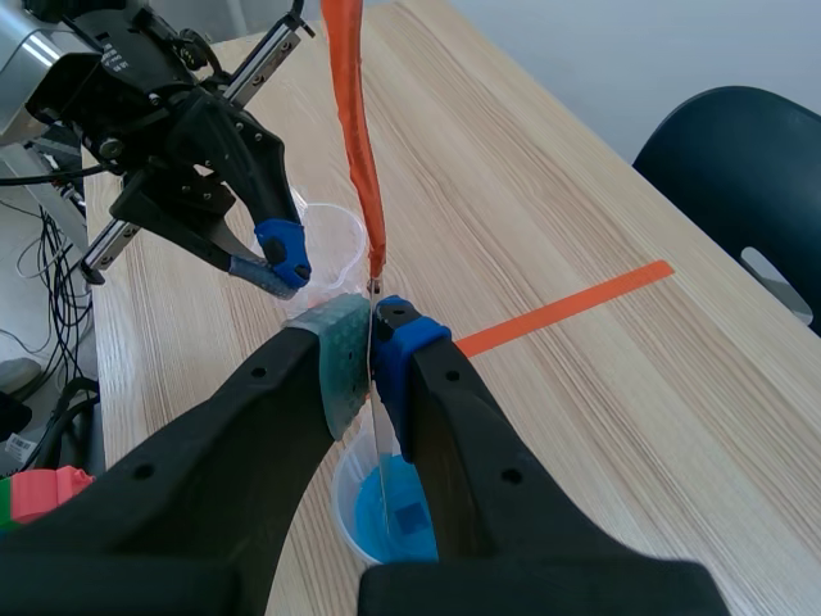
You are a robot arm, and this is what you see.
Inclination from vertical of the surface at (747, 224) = 5 deg
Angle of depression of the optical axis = 55 deg
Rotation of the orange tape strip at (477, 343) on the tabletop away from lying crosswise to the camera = 23 deg
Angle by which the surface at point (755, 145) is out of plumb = 36 deg
